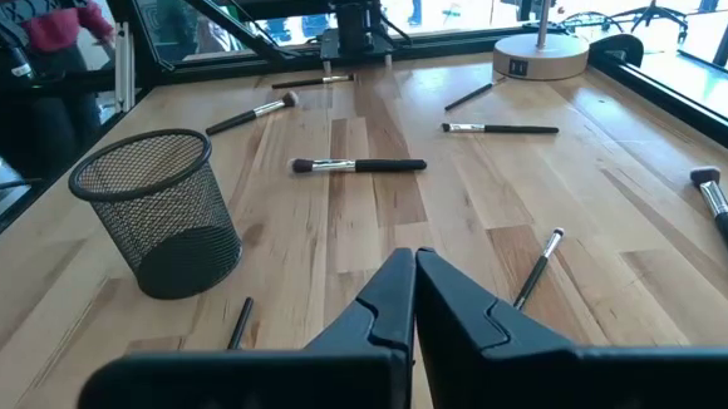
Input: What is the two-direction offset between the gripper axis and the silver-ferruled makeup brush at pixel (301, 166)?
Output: left: 3.8 inches, then down: 2.7 inches
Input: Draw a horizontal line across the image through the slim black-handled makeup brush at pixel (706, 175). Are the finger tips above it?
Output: no
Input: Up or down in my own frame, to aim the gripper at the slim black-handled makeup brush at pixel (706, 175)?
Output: down
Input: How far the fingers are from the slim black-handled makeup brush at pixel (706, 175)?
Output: 14.5 inches
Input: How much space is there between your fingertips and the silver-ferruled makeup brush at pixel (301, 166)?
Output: 13.3 inches
